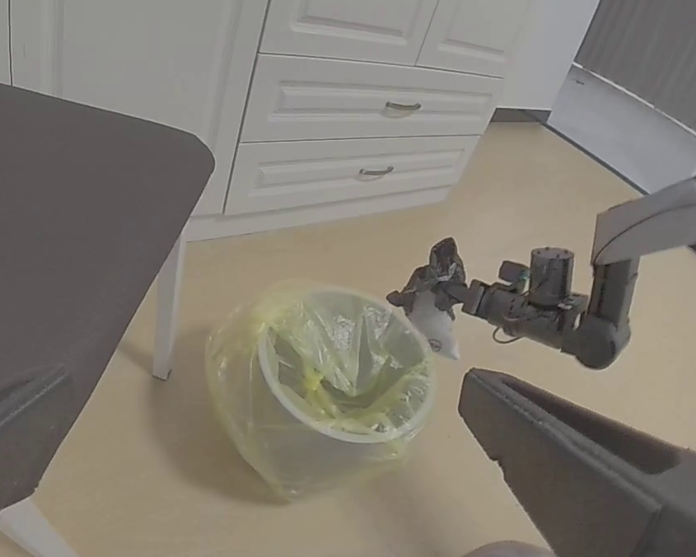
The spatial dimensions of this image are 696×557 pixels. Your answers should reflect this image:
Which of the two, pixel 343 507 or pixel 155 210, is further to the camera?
pixel 343 507

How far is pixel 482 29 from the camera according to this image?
0.916 m

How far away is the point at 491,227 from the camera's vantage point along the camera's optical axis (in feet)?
4.589

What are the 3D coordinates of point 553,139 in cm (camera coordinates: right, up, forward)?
(129.8, 78.8, 247.1)

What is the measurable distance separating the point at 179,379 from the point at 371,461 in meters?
0.362

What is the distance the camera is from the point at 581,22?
212.3 cm

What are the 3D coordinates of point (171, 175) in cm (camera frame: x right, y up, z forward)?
(-15.7, 8.8, 35.3)

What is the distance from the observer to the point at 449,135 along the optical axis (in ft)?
3.760

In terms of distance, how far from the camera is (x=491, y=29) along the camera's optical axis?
3.068 feet

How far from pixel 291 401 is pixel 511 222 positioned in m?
1.228

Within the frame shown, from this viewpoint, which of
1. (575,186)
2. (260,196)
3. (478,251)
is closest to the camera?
(260,196)

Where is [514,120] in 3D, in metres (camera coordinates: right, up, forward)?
(1.035, 0.899, 2.430)

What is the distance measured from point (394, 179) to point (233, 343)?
2.488 feet

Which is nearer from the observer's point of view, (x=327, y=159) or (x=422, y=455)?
(x=422, y=455)

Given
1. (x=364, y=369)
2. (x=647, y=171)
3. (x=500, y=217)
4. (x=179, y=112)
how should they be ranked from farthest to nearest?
(x=647, y=171)
(x=500, y=217)
(x=179, y=112)
(x=364, y=369)

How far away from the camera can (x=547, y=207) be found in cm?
167.6

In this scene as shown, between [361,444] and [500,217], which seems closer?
[361,444]

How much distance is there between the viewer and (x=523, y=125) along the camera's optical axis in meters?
2.469

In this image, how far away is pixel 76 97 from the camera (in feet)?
1.706

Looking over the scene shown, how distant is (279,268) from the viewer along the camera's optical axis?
3.117 ft

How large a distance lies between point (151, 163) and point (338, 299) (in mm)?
326

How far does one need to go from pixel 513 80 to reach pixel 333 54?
5.850ft

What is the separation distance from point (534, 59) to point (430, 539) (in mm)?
2302
